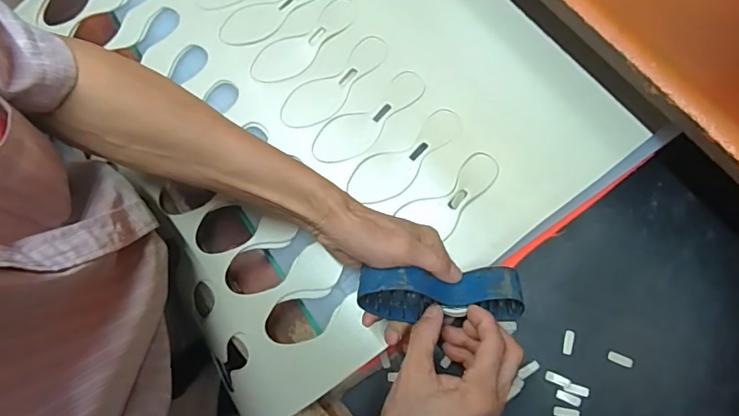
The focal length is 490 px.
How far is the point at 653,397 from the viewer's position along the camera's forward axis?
46.3 cm

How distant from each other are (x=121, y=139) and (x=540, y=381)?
43.3 cm

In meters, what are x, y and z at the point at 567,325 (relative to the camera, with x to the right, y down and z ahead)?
(0.198, 0.117, 0.486)

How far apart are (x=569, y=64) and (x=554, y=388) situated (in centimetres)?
32.0

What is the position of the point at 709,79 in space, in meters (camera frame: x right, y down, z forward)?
(0.256, -0.097, 0.367)

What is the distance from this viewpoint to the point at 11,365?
0.267m

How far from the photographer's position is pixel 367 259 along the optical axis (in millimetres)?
392

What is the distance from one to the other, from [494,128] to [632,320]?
235 mm

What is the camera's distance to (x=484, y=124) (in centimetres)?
48.8

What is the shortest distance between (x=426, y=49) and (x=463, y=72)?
0.153ft

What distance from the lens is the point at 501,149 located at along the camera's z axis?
481 mm

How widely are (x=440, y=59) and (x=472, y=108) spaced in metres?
0.062

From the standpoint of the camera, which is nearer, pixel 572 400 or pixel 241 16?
pixel 572 400

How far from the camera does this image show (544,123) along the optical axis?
1.568 feet

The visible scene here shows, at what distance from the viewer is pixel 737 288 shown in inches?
18.67

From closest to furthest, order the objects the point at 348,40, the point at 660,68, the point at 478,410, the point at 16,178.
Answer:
1. the point at 16,178
2. the point at 478,410
3. the point at 660,68
4. the point at 348,40

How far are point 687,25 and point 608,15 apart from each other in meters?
0.063

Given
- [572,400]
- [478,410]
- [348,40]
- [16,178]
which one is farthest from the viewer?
[348,40]

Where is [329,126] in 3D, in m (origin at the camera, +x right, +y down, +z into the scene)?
(-0.041, -0.083, 0.500)

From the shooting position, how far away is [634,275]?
0.494 m

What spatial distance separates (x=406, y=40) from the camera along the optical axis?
512 millimetres

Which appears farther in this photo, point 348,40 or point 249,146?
point 348,40

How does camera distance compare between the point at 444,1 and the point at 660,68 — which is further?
the point at 444,1
